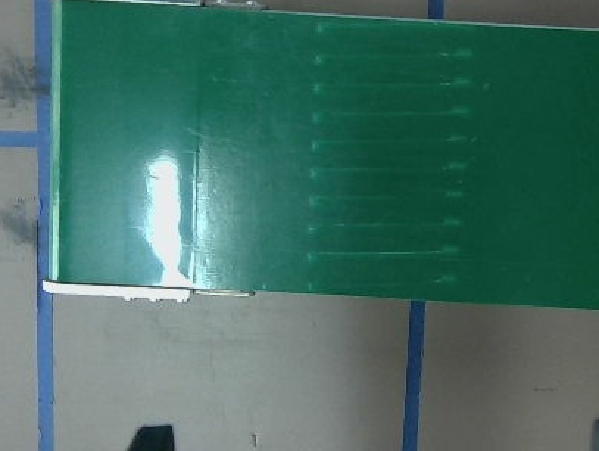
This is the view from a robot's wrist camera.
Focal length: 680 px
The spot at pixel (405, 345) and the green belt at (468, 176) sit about 13.9 cm from each other.
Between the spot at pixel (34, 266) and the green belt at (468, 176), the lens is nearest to the green belt at (468, 176).
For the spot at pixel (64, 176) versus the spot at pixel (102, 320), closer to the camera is the spot at pixel (64, 176).
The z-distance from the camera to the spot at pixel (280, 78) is 35.3 cm.
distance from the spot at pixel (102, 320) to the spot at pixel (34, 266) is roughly 5.6 cm
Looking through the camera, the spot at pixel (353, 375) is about 45.1 cm away.
